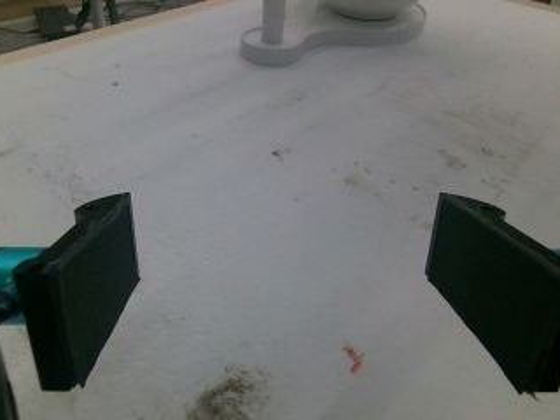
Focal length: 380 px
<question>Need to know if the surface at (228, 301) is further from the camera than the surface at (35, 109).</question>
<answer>nope</answer>
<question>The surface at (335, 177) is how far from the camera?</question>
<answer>239 mm</answer>
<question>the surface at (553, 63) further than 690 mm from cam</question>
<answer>nope</answer>
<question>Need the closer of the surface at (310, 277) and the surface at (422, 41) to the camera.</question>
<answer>the surface at (310, 277)</answer>
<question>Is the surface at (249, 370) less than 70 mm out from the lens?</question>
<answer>nope</answer>
